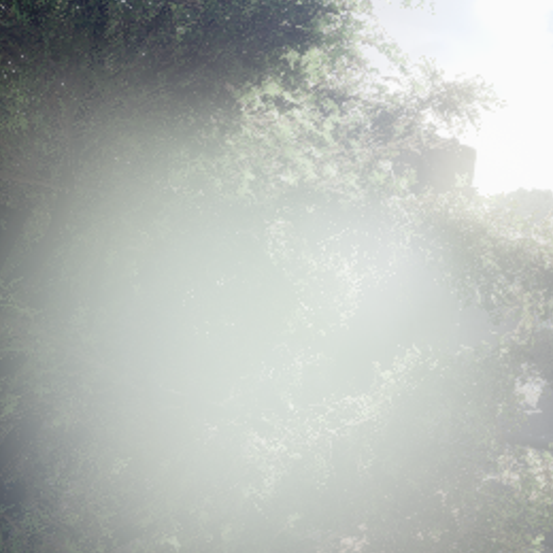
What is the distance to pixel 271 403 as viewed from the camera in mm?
4761

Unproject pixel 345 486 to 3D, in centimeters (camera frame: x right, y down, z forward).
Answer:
(41, 110, 375)

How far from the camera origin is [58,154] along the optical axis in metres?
4.19

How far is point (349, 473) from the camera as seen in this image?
150 inches

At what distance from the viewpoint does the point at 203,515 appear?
131 inches

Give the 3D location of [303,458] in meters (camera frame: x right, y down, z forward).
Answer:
(0.20, 1.02, 4.06)

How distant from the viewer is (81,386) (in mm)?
3706

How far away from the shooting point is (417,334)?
20.7 metres

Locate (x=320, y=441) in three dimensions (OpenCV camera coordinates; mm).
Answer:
(306, 962, 4175)

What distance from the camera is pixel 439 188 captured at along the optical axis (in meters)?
20.8

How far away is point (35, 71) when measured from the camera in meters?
2.71

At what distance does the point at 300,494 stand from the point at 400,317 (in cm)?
1714

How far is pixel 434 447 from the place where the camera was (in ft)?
12.0
